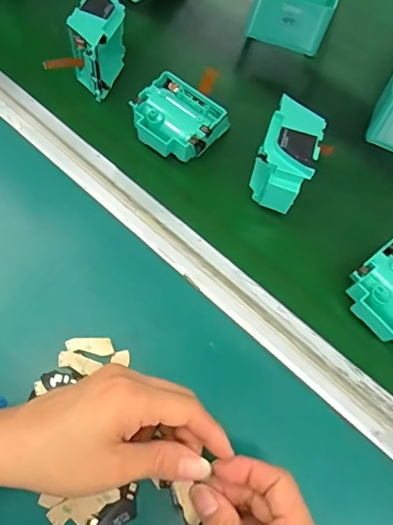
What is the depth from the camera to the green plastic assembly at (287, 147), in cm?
39.2
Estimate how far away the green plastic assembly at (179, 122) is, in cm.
43.1
